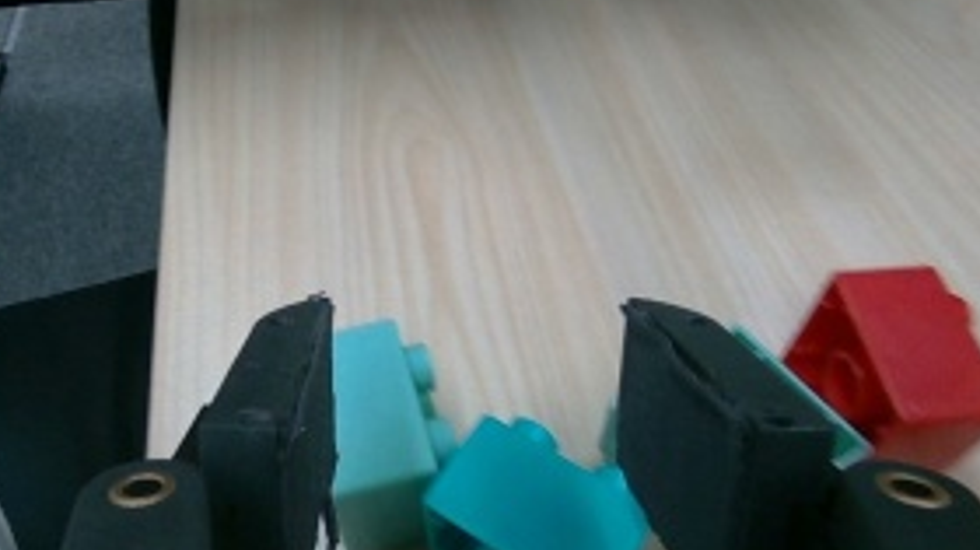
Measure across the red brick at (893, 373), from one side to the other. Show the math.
Actual span ≈ 2.9 cm
Edges: (847, 419), (964, 303)
Span in the image = √((964 − 847)² + (419 − 303)²) = 165 px
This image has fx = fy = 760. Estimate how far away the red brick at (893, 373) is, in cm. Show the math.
Depth = focal length × actual span / span in the image = 760 × 2.9 / 165 = 13.4 cm
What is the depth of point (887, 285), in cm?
13.8
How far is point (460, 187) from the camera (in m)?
0.20
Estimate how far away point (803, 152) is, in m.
0.20
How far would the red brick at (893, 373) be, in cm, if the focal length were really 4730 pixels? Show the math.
Depth = focal length × actual span / span in the image = 4730 × 2.9 / 165 = 83.1 cm
